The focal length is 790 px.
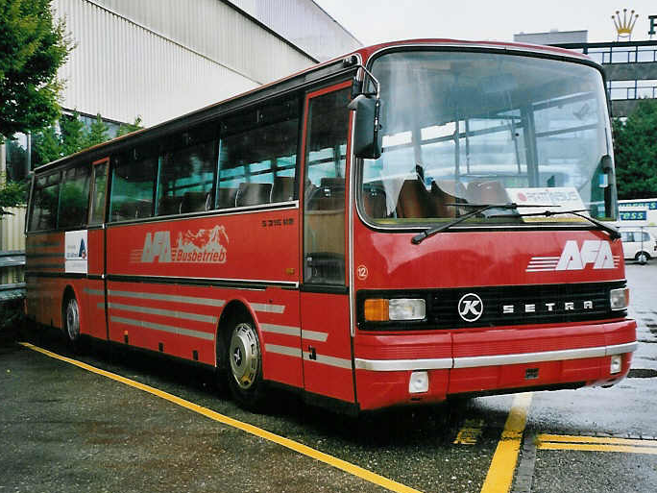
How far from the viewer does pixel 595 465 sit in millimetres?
5264

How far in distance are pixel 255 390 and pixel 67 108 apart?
42.6 feet

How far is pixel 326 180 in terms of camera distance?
6.09 metres

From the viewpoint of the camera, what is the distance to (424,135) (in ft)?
18.6

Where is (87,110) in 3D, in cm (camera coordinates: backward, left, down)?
(-1892, 575, -324)

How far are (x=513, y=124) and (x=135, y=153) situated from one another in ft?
18.5

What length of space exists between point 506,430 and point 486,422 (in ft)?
1.04

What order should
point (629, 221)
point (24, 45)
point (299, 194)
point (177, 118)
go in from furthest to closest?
1. point (629, 221)
2. point (24, 45)
3. point (177, 118)
4. point (299, 194)

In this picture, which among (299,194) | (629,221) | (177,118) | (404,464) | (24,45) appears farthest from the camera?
(629,221)

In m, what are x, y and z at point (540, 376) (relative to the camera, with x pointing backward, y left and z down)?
(-5.75, -1.54, 0.94)

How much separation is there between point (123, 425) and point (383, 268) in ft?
9.37

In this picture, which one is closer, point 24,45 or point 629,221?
point 24,45

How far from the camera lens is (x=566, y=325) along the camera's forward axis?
588 cm

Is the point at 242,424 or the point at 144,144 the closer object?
the point at 242,424

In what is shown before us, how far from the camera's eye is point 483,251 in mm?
5648

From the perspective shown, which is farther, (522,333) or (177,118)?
(177,118)

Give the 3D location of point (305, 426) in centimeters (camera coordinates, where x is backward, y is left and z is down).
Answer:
(-670, 19, 152)

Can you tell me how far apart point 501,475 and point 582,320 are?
60.0 inches

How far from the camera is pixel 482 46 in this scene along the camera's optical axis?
5.97 metres

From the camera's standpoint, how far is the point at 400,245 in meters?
5.50

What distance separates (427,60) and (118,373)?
603 cm

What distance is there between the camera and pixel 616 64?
61.6m

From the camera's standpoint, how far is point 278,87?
23.0ft
